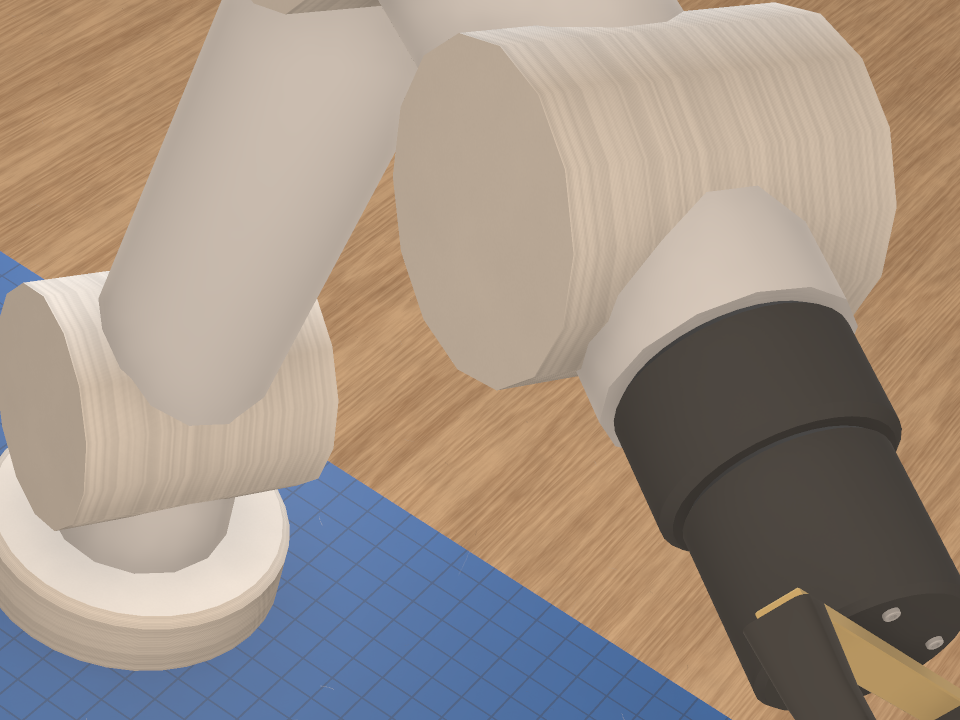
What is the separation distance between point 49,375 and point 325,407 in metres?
0.116

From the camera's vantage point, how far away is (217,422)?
105.3cm

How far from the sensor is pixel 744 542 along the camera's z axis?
2.258ft

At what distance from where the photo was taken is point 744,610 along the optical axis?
0.687 metres

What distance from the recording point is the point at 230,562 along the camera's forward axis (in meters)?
1.132

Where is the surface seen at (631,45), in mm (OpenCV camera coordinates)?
(44, -91, 741)

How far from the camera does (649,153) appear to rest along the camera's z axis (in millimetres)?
718

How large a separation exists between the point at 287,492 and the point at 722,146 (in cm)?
53.5

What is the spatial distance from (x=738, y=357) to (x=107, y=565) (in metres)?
0.482

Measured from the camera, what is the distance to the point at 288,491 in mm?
1225

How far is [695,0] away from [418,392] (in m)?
0.908

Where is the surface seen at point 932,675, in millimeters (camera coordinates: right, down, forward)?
(128, 89, 718)

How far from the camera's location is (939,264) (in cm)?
292.4

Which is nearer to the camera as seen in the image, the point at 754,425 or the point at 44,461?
the point at 754,425

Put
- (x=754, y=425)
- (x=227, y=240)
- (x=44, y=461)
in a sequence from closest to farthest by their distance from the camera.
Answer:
1. (x=754, y=425)
2. (x=227, y=240)
3. (x=44, y=461)

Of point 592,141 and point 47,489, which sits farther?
point 47,489

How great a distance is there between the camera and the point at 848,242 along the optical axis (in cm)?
75.8

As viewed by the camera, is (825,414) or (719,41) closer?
(825,414)

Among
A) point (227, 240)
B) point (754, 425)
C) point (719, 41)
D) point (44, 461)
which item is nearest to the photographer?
point (754, 425)

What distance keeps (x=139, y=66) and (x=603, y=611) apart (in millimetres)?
888

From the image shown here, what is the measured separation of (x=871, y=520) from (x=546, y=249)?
12.0 centimetres

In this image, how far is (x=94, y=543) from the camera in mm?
1108

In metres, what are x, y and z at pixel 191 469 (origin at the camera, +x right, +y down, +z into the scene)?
(-0.120, 0.045, 1.059)
